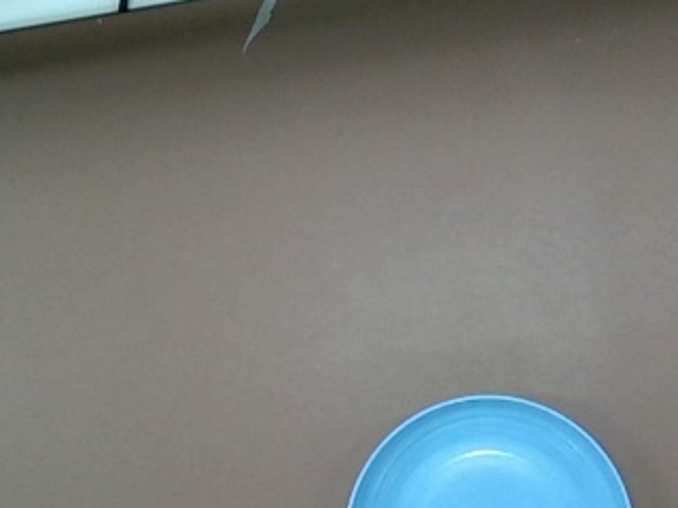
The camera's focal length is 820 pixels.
So how far away from us is the spot at pixel <215, 424> in this picture?
[A] 1.094 meters
[B] 0.605 meters
[C] 3.577 meters
[D] 1.978 meters

[B] 0.605 meters

Who's closer to the camera, the spot at pixel <90, 47> or the spot at pixel <547, 204>?
[A] the spot at pixel <547, 204>
[B] the spot at pixel <90, 47>

[A] the spot at pixel <547, 204>

how far away is the spot at pixel <121, 250> from the camera in this shot
[A] 0.642 meters
[B] 1.166 meters

[A] 0.642 meters

Estimate the camera's range to the spot at pixel <92, 193>.
[A] 0.655 meters
[B] 1.137 meters
[C] 0.377 meters

[A] 0.655 meters

Find the distance between the spot at pixel <232, 384> and the camera.
[A] 0.608 meters
[B] 1.175 meters
[C] 2.270 meters
[D] 0.315 meters

[A] 0.608 meters

what's the real distance the spot at pixel <92, 193> to the spot at pixel <215, 424>
[A] 0.401 meters
[B] 0.198 meters
[C] 0.812 meters
[D] 1.644 meters

[B] 0.198 meters

If I'm looking through this camera, how far away is the spot at pixel <352, 426>?
[A] 0.585 meters
[B] 0.269 meters
[C] 0.057 meters
[D] 0.123 meters

[A] 0.585 meters

